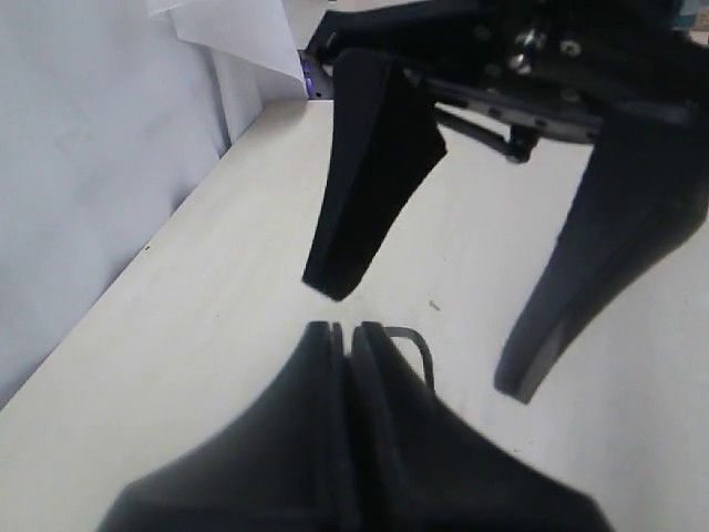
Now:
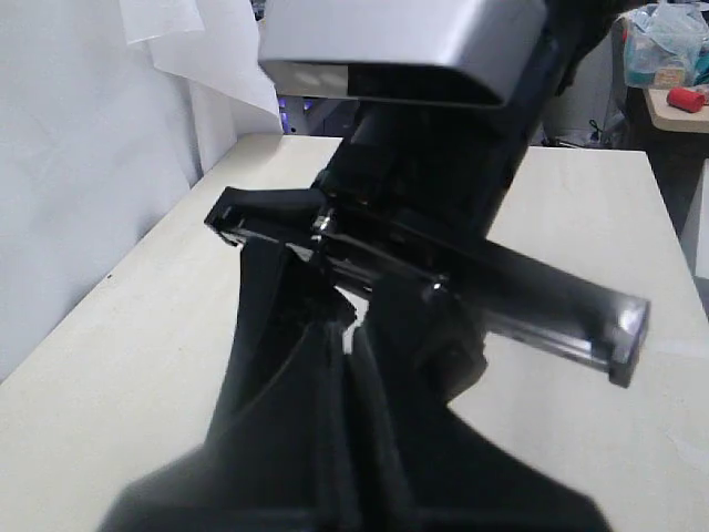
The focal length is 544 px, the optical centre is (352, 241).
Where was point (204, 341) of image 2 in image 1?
[240, 308]
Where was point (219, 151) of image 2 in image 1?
[246, 119]
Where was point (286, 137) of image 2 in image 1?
[312, 102]
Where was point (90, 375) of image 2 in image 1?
[134, 342]
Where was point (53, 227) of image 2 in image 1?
[90, 201]
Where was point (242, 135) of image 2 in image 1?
[267, 103]
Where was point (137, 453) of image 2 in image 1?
[183, 415]
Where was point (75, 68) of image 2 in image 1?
[101, 41]
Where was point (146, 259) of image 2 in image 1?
[181, 230]
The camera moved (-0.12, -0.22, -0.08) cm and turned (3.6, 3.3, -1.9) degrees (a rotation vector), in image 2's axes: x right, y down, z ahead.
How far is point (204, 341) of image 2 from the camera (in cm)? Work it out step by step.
Match in image 1: (240, 308)
Lens distortion: small
With the camera's turn undone = (240, 308) rotated by (-3.6, -3.3, 1.9) degrees = (203, 340)
Disparity in x = 203 - 204 = -1 px, too small to triangulate
Depth by eye ≈ 60.7 cm
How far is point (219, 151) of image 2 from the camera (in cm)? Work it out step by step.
Match in image 1: (246, 119)
Lens distortion: small
With the camera's turn undone = (246, 119) rotated by (-3.6, -3.3, 1.9) degrees = (218, 149)
Disparity in y = 149 - 151 = -2 px, too small to triangulate
Depth by eye ≈ 98.1 cm
